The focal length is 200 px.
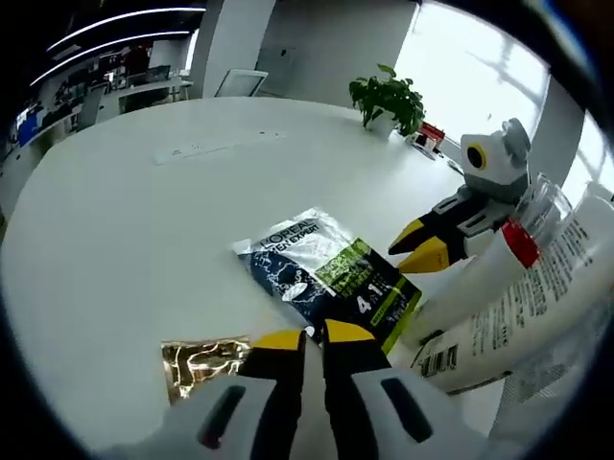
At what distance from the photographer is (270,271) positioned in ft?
0.54

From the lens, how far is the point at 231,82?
29.99 inches

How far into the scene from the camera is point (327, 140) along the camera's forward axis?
481 millimetres

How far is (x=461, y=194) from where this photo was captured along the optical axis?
187 mm

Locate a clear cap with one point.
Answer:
(547,199)

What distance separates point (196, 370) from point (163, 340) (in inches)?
1.22

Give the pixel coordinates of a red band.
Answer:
(520, 243)

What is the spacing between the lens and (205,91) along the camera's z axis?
178.3 cm

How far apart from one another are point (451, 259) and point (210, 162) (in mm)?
327

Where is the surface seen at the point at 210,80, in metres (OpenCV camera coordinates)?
(-1.211, -1.792, 1.727)

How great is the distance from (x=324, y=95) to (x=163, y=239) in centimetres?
276.3

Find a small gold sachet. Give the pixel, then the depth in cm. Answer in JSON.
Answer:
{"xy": [200, 360], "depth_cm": 9.6}

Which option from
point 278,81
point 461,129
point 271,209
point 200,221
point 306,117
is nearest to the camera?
point 200,221

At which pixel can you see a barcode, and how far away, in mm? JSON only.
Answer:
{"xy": [439, 361], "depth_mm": 75}

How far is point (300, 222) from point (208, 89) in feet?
8.60

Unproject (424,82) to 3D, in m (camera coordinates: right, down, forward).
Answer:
(1.244, -1.607, 1.518)

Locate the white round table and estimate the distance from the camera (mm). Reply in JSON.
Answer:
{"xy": [144, 220], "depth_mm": 158}

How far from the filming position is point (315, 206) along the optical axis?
0.821 feet

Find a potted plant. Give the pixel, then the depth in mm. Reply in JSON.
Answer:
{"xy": [388, 98], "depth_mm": 649}

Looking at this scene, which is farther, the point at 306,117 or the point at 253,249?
the point at 306,117

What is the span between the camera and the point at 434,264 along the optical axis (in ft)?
0.52

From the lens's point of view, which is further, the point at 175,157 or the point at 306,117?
the point at 306,117

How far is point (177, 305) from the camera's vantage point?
11.8cm
